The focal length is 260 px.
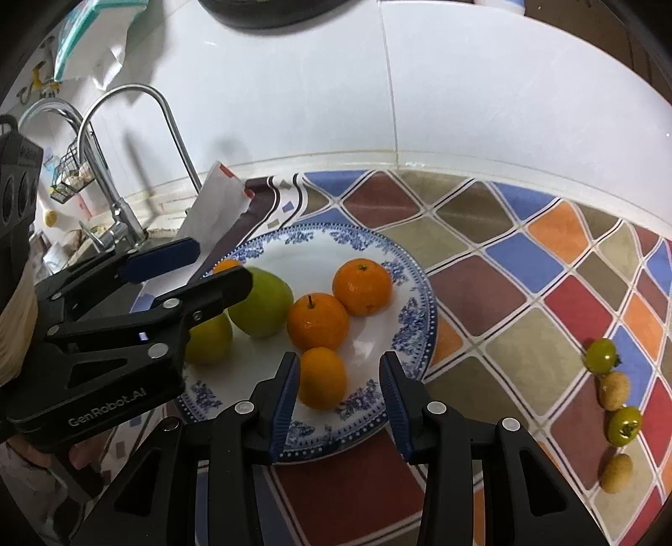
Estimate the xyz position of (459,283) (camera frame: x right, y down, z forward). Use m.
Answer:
(0.097, -0.004, 0.195)

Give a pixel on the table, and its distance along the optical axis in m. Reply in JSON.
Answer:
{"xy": [495, 294], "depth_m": 0.181}

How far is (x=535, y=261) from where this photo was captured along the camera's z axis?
196mm

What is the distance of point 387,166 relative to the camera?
26.6 centimetres

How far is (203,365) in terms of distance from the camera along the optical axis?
0.523ft

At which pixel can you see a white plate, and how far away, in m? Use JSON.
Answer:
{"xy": [413, 294], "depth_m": 0.181}

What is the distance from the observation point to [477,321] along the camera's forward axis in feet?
0.55

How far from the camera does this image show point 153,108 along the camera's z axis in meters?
0.27

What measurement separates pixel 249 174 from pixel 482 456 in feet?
1.25

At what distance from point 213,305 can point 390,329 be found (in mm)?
113

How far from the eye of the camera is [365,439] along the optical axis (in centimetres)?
11.9

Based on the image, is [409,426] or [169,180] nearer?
[409,426]

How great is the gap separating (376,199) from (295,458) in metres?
0.26

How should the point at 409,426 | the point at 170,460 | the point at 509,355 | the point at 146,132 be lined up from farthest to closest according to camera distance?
the point at 146,132
the point at 509,355
the point at 409,426
the point at 170,460

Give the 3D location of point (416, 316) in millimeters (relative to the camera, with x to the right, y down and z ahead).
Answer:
(52, 18, 168)

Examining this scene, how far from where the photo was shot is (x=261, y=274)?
16.8 centimetres

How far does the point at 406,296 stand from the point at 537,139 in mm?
235

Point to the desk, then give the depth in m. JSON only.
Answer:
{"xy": [504, 269], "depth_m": 0.196}

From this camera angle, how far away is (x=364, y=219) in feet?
0.90

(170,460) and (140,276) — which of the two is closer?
(170,460)
